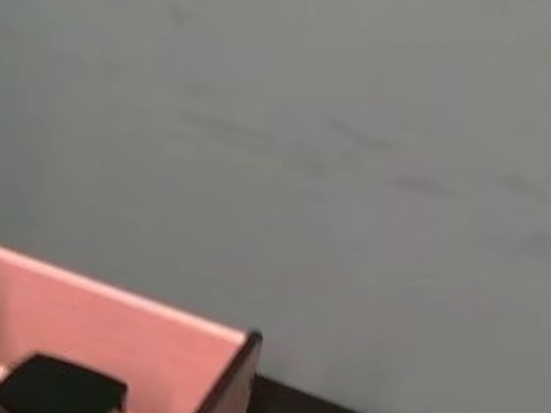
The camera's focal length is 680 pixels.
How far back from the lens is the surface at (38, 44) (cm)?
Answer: 46.2cm
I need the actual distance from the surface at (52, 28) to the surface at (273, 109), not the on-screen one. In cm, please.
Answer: 15.2cm
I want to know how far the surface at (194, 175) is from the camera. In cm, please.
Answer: 45.5cm
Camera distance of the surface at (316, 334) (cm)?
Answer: 46.6cm
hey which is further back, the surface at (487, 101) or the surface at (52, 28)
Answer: the surface at (52, 28)
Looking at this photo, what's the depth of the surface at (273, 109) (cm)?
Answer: 41.8cm
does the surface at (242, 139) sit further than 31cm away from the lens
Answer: yes
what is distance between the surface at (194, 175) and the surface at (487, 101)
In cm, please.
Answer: 19.4cm
